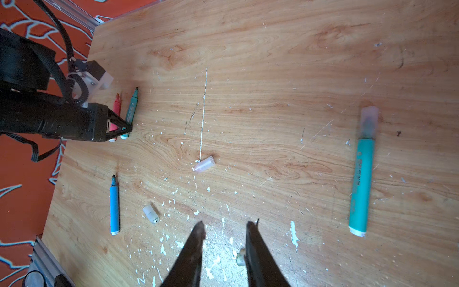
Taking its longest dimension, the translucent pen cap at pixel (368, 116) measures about 3 centimetres.
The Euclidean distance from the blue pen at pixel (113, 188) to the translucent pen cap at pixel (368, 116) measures 48 centimetres.
